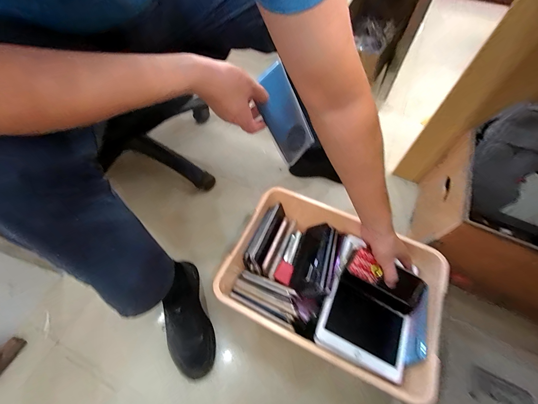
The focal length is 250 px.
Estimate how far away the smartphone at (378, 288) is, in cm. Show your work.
Edge pixels: (347, 261), (420, 301)
Real size across the view ≈ 16.1 cm
Size in pixels = √((420 - 347)² + (301 - 261)²) = 83 px
Depth = focal length · real size / size in pixels = 250 · 16.1 / 83 = 48.5 cm
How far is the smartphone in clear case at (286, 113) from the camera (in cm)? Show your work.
Edge pixels: (263, 72), (302, 156)
Real size across the view ≈ 16.7 cm
Size in pixels = √((302 - 263)² + (156 - 72)²) = 93 px
Depth = focal length · real size / size in pixels = 250 · 16.7 / 93 = 44.9 cm
